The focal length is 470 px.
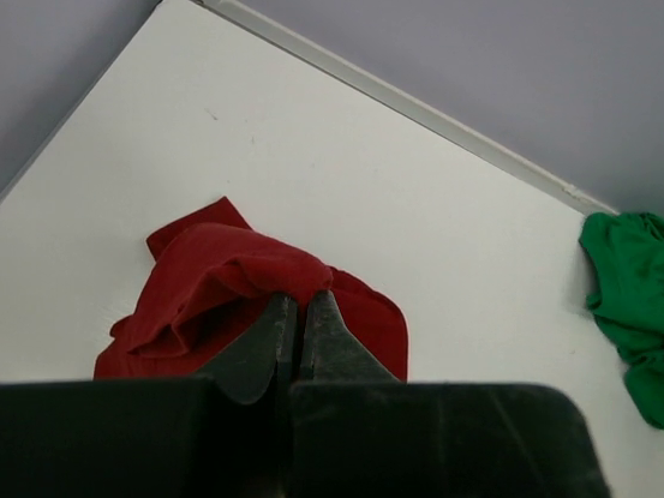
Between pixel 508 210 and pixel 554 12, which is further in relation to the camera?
pixel 508 210

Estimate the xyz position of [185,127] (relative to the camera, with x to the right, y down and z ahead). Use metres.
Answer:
(-0.166, -0.137, 0.527)

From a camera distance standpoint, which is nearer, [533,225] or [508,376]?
[508,376]

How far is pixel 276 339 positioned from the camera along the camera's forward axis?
10.0cm

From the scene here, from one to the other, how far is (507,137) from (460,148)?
0.223 ft

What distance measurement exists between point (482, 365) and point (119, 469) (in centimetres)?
55.5

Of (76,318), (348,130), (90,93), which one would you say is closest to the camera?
(76,318)

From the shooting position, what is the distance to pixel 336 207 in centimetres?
54.8

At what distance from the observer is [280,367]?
85mm

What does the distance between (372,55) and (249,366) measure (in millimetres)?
580

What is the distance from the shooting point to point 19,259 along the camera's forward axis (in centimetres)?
44.3

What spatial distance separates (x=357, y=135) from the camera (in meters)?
0.585

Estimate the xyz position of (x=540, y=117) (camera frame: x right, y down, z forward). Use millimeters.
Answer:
(257, -162, 576)

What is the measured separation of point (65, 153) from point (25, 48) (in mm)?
102

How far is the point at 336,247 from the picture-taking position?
53.4 cm

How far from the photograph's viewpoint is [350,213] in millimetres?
551

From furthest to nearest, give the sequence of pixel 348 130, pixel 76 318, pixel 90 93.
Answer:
pixel 348 130 > pixel 90 93 > pixel 76 318

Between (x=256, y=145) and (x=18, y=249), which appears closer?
(x=18, y=249)

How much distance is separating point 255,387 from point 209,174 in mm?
473

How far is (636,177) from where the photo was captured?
1.964 feet

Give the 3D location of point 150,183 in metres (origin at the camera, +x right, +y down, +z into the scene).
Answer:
(-0.194, -0.071, 0.499)

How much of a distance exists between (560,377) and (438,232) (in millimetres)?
225

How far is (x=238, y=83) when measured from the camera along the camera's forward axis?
1.840ft
